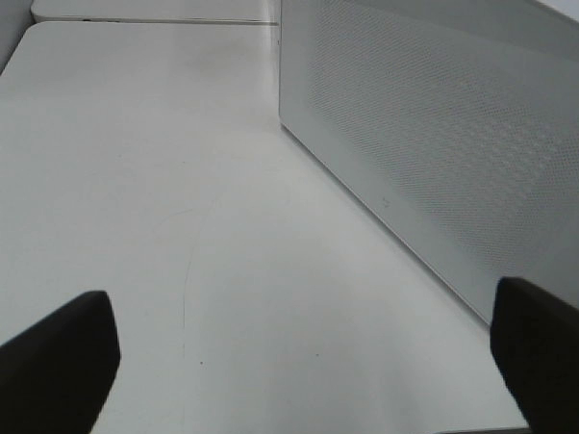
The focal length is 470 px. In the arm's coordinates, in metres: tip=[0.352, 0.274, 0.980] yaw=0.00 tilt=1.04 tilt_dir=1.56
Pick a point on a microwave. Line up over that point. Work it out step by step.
Microwave: at (463, 114)
Going straight down, the gripper lands: below the image
Gap right in the image: about 0.112 m
Gap up in the image: about 0.205 m
Image right, in the arm's axes = (cos(yaw), sin(yaw)) = (cos(0.00), sin(0.00)) = (1.000, 0.000)
Image up, in the arm's axes = (-sin(yaw), cos(yaw)) = (0.000, 1.000)
Move = gap right * image right + gap up * image up = 0.112 * (1.000, 0.000) + 0.205 * (0.000, 1.000) = (0.112, 0.205) m
New position = tip + move = (0.352, 0.274) + (0.112, 0.205) = (0.464, 0.479) m
Length of the move = sqrt(0.112^2 + 0.205^2) = 0.234 m
Lined up to begin with (within 0.02 m)? 0.234 >= 0.02, so no
